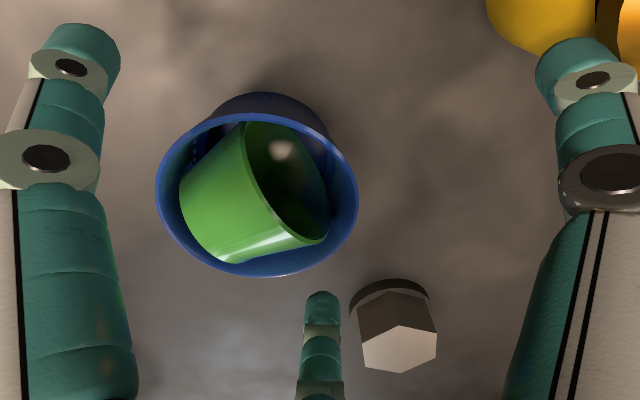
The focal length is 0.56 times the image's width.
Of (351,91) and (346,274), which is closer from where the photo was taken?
(351,91)

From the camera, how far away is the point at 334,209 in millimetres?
166

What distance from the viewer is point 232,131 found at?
0.135 m

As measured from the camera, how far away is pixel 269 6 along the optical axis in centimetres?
14.3

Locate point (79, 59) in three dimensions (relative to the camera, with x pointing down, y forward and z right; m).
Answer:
(-0.036, 0.093, -0.062)

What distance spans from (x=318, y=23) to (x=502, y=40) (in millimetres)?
79

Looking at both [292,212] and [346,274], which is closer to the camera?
[292,212]

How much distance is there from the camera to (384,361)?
0.756 ft

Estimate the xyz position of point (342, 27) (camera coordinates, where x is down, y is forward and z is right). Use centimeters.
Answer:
(-7.1, 14.9, 0.9)

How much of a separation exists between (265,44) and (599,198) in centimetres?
13.0

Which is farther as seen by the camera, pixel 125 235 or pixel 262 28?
pixel 125 235

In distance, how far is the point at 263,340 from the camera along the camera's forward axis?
268mm

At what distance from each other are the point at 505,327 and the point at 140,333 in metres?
0.268

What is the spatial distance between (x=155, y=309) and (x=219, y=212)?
0.149 meters

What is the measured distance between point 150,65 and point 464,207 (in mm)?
174

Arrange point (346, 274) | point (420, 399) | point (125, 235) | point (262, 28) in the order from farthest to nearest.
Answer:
point (420, 399) → point (346, 274) → point (125, 235) → point (262, 28)

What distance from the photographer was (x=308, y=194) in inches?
6.87

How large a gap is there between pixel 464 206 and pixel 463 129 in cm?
4.8

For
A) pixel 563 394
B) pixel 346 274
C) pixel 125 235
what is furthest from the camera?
pixel 346 274

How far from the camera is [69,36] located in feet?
0.316

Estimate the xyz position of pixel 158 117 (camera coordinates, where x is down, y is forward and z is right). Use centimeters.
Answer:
(-3.8, 16.7, -7.4)

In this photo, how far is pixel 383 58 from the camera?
157 millimetres

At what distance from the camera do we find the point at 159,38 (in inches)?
5.81
